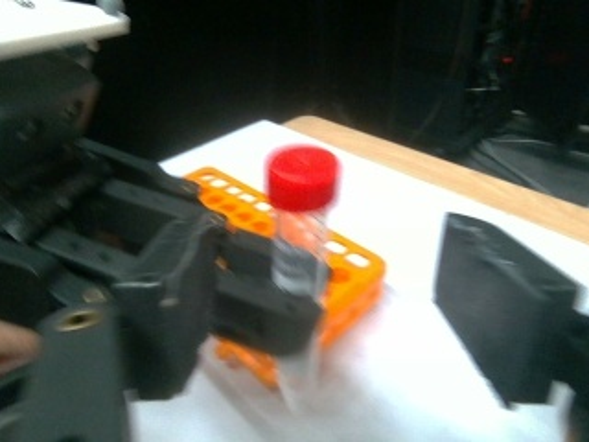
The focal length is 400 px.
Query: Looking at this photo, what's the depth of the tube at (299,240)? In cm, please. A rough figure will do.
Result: 11 cm.
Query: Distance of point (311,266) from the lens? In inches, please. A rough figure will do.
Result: 5 in.
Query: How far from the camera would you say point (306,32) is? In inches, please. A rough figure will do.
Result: 61 in.
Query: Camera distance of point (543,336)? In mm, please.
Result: 61 mm.
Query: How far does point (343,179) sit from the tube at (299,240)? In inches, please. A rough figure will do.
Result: 16 in.
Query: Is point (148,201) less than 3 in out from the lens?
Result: No.
